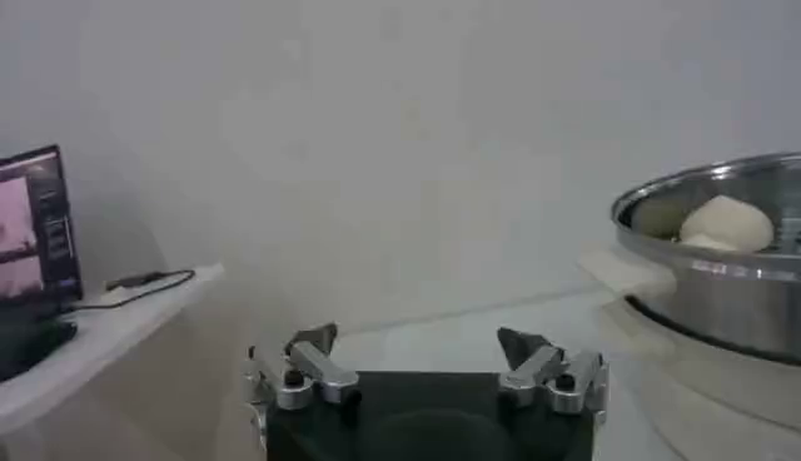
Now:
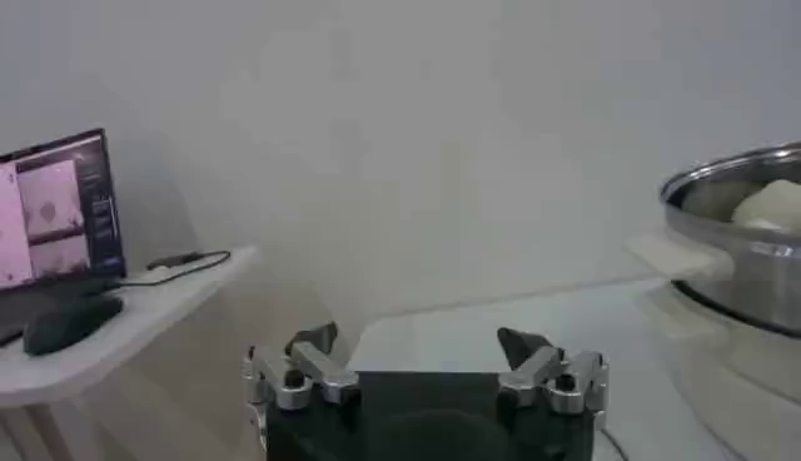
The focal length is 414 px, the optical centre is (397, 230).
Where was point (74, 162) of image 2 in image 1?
[26, 180]
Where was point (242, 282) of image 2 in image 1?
[208, 301]
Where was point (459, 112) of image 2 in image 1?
[425, 129]
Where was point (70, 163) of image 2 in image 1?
[22, 181]
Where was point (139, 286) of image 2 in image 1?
[96, 308]
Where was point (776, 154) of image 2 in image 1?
[713, 171]
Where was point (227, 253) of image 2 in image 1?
[190, 272]
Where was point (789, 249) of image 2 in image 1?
[724, 267]
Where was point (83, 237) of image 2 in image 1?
[35, 258]
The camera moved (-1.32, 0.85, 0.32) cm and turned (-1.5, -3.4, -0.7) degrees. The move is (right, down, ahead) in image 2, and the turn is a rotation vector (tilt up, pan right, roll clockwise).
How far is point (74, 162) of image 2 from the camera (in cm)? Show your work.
Same point in image 1: (26, 180)
Lens distortion: small
Corrected for the turn = (26, 180) rotated by (1.5, 3.4, 0.7) degrees = (68, 168)
Disparity in x = 68 - 74 = -6 px, too small to triangulate
Depth by eye: about 70.3 cm
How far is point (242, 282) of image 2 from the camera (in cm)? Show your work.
Same point in image 1: (208, 301)
Lens distortion: small
Corrected for the turn = (208, 301) rotated by (1.5, 3.4, 0.7) degrees = (237, 286)
Disparity in x = 237 - 242 = -5 px, too small to triangulate
Depth by eye: about 84.4 cm
